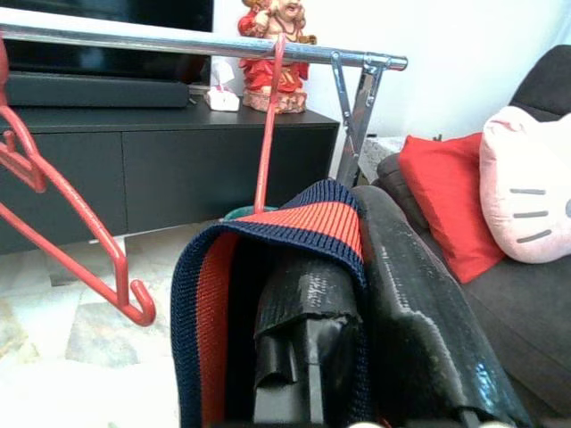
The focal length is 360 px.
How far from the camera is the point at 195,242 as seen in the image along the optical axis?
7.1 cm

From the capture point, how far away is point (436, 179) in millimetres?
885

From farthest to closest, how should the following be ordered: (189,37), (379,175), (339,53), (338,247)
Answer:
(379,175)
(339,53)
(189,37)
(338,247)

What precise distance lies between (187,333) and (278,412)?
0.026 m

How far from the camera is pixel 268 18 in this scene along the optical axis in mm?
1246

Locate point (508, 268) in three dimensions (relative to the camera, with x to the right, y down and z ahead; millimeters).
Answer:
(510, 142, 844)

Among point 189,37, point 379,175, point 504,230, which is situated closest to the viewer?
point 189,37

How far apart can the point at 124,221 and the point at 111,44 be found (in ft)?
2.718

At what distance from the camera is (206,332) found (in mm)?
75

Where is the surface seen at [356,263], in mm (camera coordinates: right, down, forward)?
(11, 9, 61)

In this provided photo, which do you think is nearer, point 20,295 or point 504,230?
point 504,230

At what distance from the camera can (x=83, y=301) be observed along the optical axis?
1093 millimetres

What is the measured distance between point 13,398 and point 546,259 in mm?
1237

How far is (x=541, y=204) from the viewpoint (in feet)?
2.525

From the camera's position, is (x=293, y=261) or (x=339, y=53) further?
(x=339, y=53)

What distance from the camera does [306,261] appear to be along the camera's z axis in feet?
0.194

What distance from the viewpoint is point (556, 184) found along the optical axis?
2.551 ft

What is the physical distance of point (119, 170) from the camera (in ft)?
3.169

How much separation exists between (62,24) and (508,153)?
836 millimetres

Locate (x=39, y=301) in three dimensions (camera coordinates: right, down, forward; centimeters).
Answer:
(-73.4, 27.8, 106.5)

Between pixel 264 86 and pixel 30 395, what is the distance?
3.662 feet

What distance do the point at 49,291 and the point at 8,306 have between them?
4.07 inches

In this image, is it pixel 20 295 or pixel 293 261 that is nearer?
pixel 293 261
